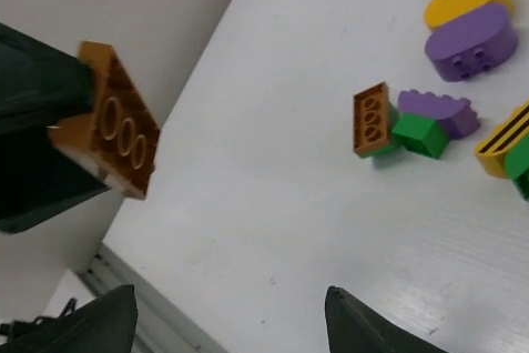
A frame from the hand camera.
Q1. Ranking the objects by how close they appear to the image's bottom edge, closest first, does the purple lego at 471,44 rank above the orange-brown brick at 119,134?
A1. No

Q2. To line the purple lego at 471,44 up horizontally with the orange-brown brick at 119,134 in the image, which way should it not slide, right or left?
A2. Right

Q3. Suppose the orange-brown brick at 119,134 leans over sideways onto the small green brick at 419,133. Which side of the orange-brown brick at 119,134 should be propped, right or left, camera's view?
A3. Right

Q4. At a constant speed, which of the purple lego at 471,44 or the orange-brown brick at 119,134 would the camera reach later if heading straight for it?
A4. The purple lego

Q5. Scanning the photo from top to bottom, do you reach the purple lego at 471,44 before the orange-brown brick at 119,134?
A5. Yes

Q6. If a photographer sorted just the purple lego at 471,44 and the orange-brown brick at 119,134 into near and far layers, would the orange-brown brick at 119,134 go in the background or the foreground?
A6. The foreground

